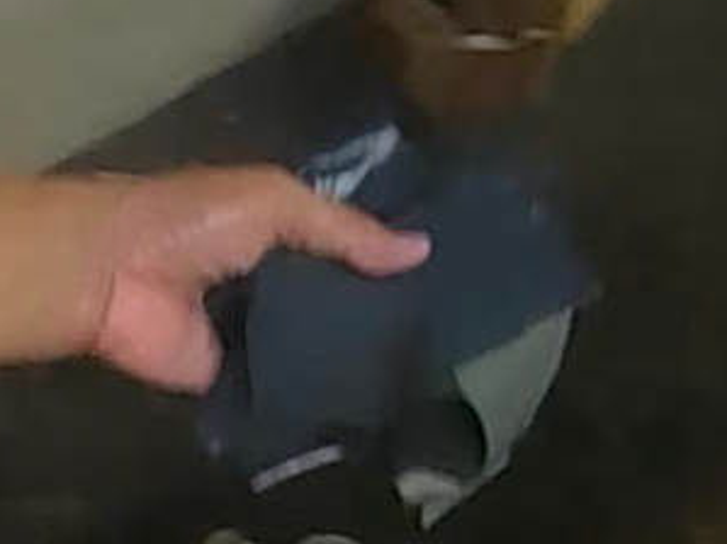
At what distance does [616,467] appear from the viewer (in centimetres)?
239.4

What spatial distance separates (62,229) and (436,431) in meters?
0.149

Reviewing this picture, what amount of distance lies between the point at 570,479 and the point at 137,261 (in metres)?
1.904

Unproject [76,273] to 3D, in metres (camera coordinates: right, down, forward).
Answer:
(-0.103, 0.001, 0.500)

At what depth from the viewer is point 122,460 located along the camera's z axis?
2.292 meters

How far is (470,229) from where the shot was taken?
22.22 inches

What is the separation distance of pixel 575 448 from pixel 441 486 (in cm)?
190.6

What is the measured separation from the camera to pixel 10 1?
2039 millimetres

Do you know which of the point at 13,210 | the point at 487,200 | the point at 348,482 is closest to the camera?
the point at 13,210

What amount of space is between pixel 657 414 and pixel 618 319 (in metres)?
0.181

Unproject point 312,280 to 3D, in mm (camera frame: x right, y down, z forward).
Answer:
(-20, 3, 555)

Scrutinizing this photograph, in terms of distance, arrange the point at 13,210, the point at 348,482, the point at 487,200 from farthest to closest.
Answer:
1. the point at 348,482
2. the point at 487,200
3. the point at 13,210

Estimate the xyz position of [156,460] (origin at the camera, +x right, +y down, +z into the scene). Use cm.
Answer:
(-33.1, 30.4, 226.9)

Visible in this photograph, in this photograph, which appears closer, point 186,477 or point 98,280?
point 98,280

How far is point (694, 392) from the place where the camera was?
2.520m

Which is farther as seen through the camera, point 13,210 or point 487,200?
point 487,200

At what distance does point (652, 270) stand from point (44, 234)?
225.1 centimetres

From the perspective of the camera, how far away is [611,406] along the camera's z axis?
2.454 meters

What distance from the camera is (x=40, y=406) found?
7.587ft

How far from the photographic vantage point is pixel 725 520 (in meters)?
2.353

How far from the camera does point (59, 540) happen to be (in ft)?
7.363

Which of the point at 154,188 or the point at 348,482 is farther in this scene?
the point at 348,482

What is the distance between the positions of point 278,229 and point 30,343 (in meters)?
0.102
